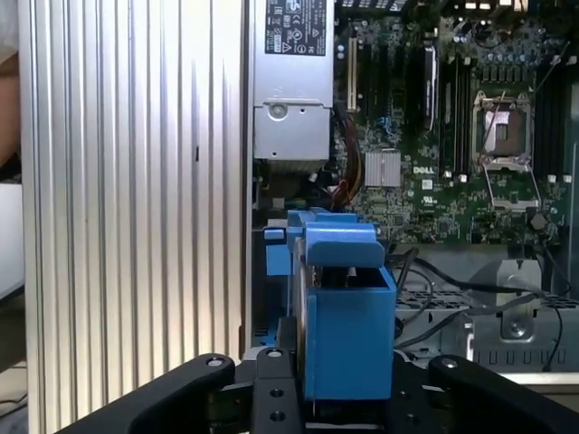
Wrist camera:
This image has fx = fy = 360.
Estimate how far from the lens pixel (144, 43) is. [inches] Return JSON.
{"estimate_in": 17.4}
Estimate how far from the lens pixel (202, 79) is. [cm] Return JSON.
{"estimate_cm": 45.1}
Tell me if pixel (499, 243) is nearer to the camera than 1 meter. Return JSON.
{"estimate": true}
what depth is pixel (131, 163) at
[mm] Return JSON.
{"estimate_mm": 444}
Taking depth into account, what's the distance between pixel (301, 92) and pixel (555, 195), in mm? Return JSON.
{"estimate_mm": 376}
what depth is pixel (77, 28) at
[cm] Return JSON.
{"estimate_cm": 43.4}
